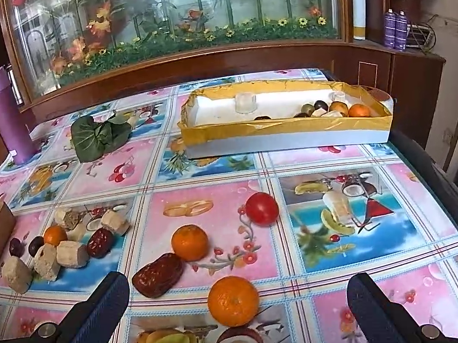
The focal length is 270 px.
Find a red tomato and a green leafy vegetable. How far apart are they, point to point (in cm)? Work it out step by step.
Red tomato: at (261, 208), depth ≈ 23.8 cm
Green leafy vegetable: at (99, 134), depth ≈ 40.1 cm
Offset in the image plane ≈ 28.4 cm
Depth offset = 40.1 − 23.8 = 16.3 cm
Straight-line distance = √(offset in the image plane² + depth offset²) = √(28.4² + 16.3²) = 32.7 cm
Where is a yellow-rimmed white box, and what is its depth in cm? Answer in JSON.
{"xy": [285, 137], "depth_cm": 32.7}
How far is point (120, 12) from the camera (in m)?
0.99
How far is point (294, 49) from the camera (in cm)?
114.9
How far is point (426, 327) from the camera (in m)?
0.06
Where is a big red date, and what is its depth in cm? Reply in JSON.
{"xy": [157, 274], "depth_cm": 19.4}
